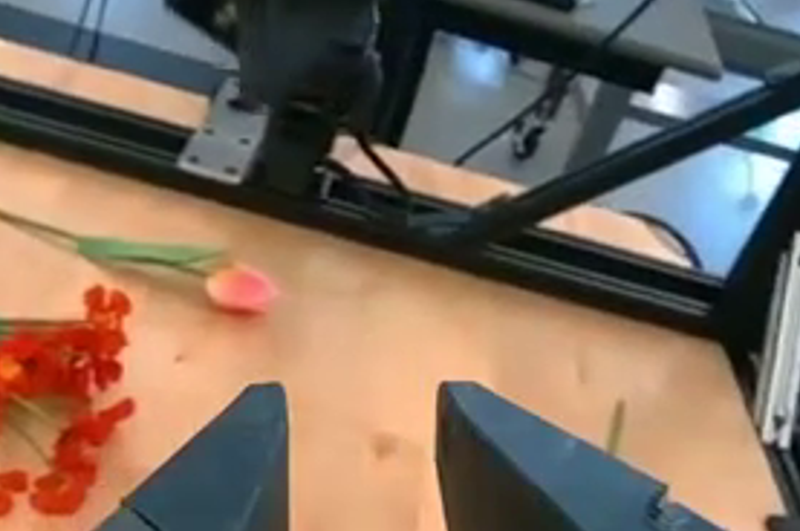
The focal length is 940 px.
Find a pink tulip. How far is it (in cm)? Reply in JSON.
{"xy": [241, 290], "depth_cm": 61.5}
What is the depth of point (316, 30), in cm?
45.1
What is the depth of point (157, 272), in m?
0.641
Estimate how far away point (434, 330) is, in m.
0.658
